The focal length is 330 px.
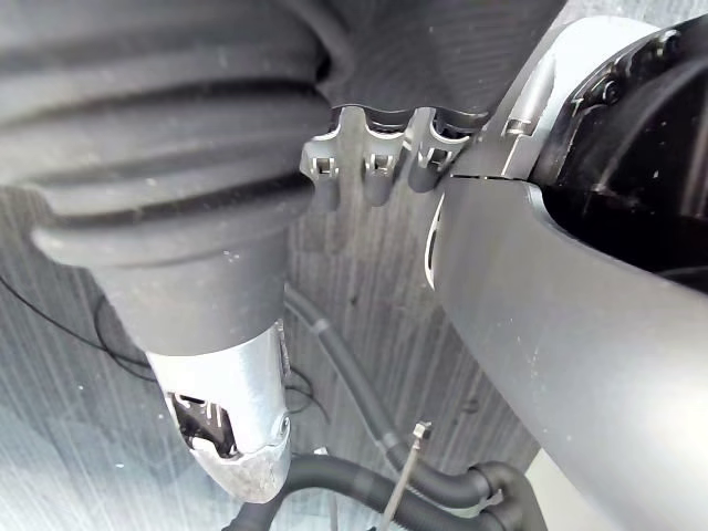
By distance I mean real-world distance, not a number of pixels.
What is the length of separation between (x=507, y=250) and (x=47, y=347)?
1070mm

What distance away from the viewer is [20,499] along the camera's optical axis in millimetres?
1169

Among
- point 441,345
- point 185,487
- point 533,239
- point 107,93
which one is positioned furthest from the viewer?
point 185,487

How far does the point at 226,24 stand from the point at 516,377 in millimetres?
116

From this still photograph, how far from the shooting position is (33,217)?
0.652 meters

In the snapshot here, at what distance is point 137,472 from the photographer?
1027 mm

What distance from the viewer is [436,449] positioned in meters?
0.905

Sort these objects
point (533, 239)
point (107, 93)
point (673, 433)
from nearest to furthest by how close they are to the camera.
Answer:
point (107, 93)
point (673, 433)
point (533, 239)

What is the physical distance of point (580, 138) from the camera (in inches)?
5.02

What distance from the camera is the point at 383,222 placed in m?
0.614

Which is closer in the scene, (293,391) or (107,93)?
(107,93)

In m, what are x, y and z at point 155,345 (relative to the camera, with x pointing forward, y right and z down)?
(0.062, -0.035, 0.012)

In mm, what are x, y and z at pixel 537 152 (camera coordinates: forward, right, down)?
(139, 80, -53)

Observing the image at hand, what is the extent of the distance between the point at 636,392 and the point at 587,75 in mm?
123

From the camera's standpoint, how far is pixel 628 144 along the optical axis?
115 mm

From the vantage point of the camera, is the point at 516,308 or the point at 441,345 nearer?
the point at 516,308

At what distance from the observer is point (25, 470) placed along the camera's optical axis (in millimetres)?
1076

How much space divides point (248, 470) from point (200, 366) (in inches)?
1.29

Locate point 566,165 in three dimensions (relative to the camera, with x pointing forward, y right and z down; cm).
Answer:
(13.1, 8.7, -4.5)

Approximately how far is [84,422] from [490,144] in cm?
121.4

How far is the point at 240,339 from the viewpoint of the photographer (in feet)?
0.214

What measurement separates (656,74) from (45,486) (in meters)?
1.687

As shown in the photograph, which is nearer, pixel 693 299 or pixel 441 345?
pixel 693 299
